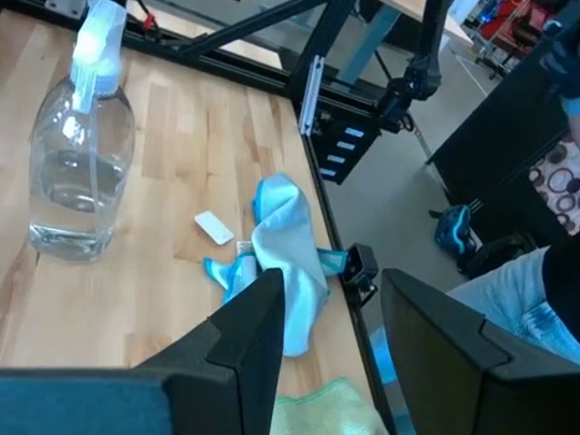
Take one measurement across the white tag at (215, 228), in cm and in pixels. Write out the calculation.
Real size ≈ 4.9 cm
Endpoints: (201, 214), (227, 241)
Apparent size = sqrt((227 - 201)^2 + (241 - 214)^2) = 37 px
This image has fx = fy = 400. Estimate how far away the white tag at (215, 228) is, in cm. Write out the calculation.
Distance = focal length * real size / apparent size = 400 * 4.9 / 37 = 53.0 cm
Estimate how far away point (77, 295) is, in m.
0.391
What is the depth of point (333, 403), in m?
0.424
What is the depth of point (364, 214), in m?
2.284
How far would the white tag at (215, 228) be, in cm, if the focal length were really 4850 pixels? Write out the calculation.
Distance = focal length * real size / apparent size = 4850 * 4.9 / 37 = 642.3 cm
